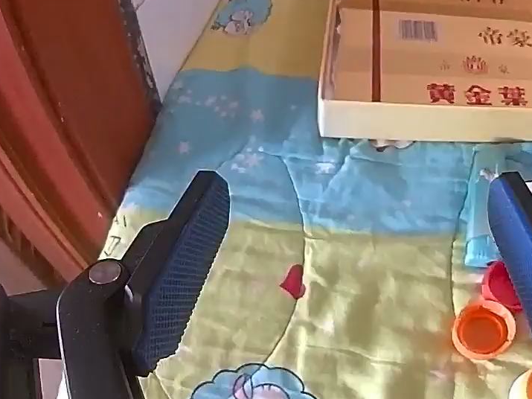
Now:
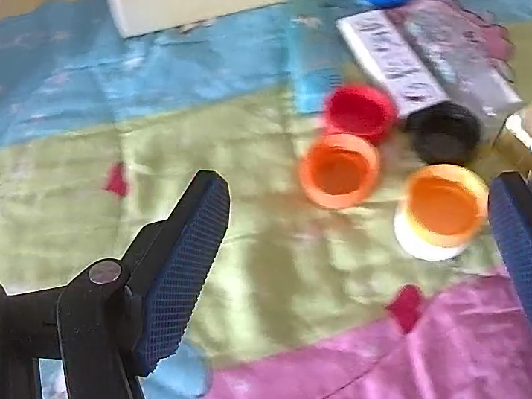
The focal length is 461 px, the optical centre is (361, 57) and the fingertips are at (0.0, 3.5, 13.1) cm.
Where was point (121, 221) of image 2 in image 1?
[290, 319]
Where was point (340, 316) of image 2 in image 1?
out of view
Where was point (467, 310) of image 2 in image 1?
out of view
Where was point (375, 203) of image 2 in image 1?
[501, 361]
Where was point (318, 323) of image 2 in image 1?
out of view
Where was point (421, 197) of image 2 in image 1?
out of view
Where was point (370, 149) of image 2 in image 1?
[512, 319]
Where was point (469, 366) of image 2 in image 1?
out of view
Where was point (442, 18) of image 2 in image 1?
out of view
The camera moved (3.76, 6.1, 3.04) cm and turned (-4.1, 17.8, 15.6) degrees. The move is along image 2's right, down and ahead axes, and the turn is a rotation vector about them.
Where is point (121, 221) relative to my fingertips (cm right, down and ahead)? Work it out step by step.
In image 1: (290, 319)
Lens distortion: too large to triangulate
Depth by eye ~ 16.3 cm
Right of the camera ~ -9.9 cm
Down from the camera ~ 6.8 cm
Offset = (right, down, depth) - fingertips = (-9.9, 6.8, 16.3) - (0.0, 3.5, 13.1) = (-9.9, 3.3, 3.2) cm
Is that point where the fingertips would close? no
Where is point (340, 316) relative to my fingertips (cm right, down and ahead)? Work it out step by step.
In image 1: out of view, so can't triangulate
Depth by eye ~ 14.3 cm
Right of the camera ~ -0.8 cm
Down from the camera ~ 9.1 cm
Offset = (right, down, depth) - fingertips = (-0.8, 9.1, 14.3) - (0.0, 3.5, 13.1) = (-0.8, 5.6, 1.2) cm
Is that point where the fingertips would close? no
